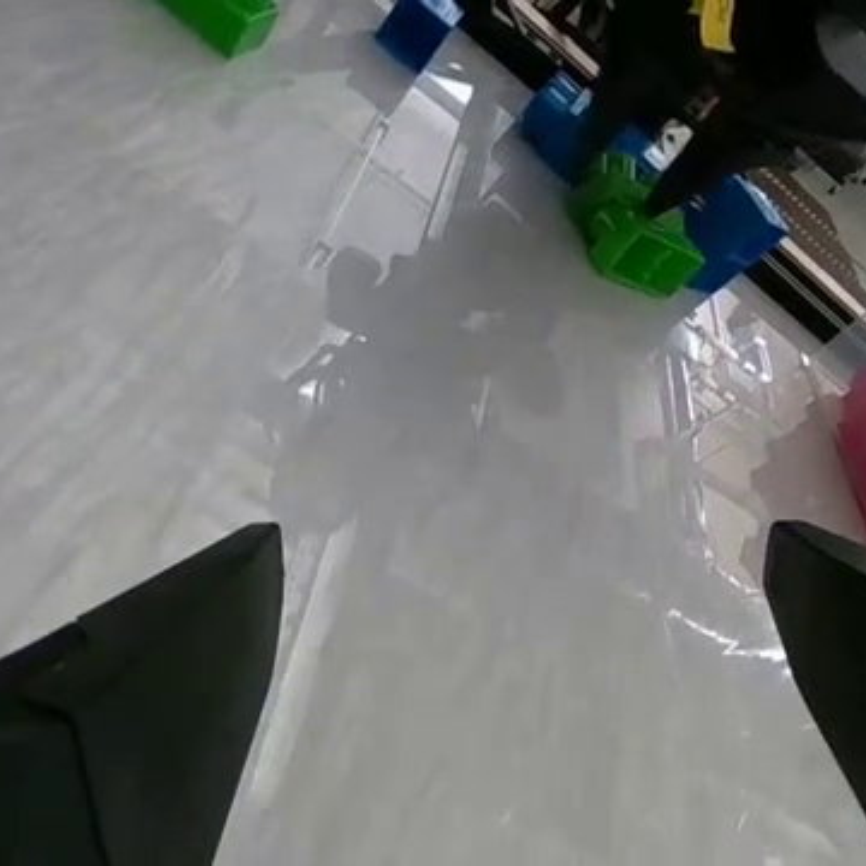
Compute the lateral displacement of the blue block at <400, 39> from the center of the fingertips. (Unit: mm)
37 mm to the left.
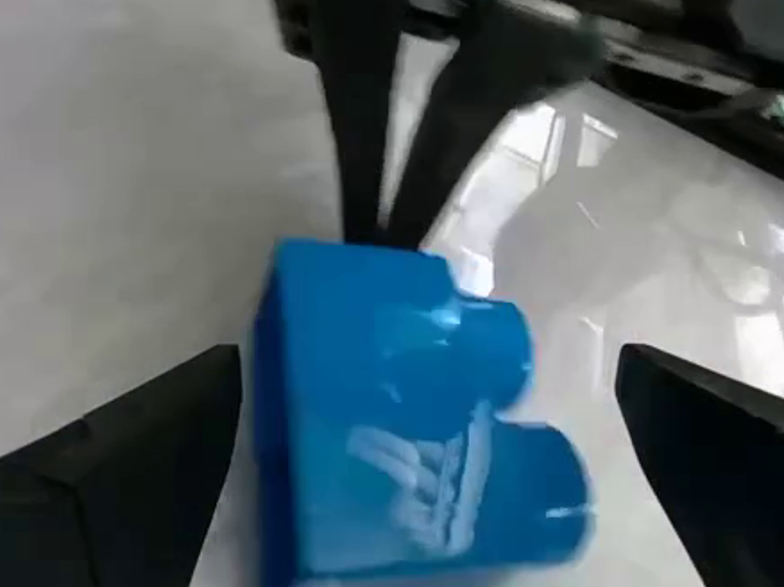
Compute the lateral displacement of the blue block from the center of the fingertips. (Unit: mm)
9 mm to the left.
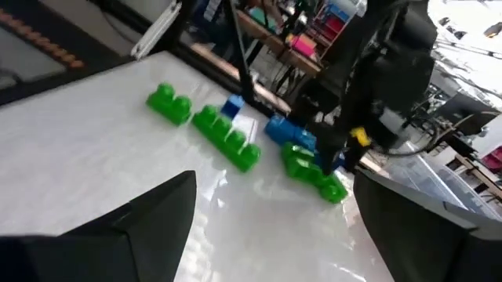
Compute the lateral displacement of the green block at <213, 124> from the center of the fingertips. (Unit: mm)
69 mm to the left.
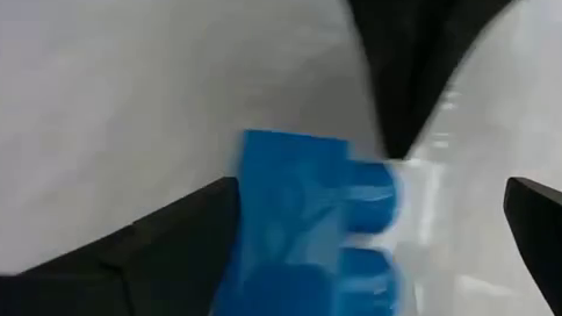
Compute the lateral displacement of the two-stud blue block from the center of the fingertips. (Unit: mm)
18 mm to the left.
